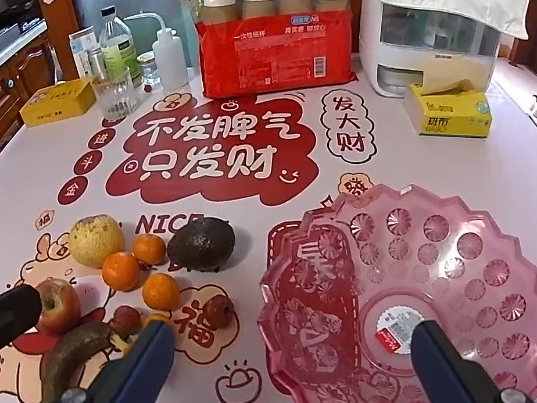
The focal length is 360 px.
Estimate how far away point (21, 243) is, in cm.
41.9
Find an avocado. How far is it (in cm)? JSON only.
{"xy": [202, 245], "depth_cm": 36.2}
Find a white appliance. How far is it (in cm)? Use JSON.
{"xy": [437, 7], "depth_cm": 44.4}
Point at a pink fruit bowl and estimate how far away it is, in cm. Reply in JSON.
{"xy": [379, 261], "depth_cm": 37.1}
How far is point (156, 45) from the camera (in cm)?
60.3
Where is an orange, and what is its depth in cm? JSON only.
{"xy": [118, 269], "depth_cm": 35.3}
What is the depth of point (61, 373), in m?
0.28
